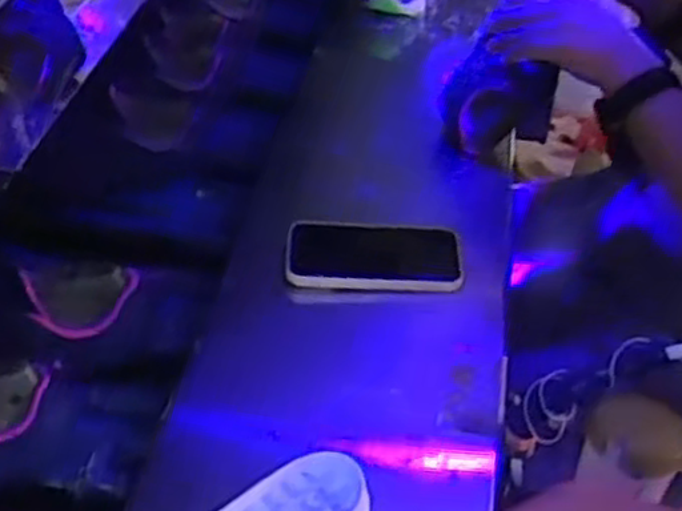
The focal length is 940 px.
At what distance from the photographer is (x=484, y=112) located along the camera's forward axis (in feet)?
3.09

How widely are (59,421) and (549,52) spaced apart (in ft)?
1.80

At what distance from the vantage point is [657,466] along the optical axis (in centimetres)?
70.8

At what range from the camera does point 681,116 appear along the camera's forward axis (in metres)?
0.87

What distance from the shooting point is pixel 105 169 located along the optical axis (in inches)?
36.94

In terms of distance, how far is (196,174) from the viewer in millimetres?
997

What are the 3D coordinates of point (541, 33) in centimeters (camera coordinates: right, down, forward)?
(19.2, -21.2, 89.3)

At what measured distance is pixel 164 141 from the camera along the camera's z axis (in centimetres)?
98.1

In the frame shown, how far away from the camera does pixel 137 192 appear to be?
95.4 centimetres

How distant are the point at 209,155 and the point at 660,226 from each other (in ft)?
1.62

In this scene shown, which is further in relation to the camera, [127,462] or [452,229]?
[452,229]

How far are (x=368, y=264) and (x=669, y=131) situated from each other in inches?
12.32

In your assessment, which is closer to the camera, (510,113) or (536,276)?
(510,113)

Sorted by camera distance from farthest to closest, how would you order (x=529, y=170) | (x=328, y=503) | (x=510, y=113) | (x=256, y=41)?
1. (x=529, y=170)
2. (x=256, y=41)
3. (x=510, y=113)
4. (x=328, y=503)

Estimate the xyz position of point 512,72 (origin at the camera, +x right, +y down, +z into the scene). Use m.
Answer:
(0.165, -0.177, 0.901)

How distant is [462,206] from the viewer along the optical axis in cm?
89.7

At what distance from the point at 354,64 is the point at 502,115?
30.9 centimetres

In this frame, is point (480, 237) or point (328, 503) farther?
point (480, 237)

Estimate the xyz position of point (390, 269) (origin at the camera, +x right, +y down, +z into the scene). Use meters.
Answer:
(0.044, 0.012, 0.828)

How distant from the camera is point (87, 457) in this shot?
71.5 cm

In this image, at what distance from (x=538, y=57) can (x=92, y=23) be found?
554mm

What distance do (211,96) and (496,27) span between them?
0.33m

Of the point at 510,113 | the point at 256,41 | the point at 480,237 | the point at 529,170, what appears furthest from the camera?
the point at 529,170
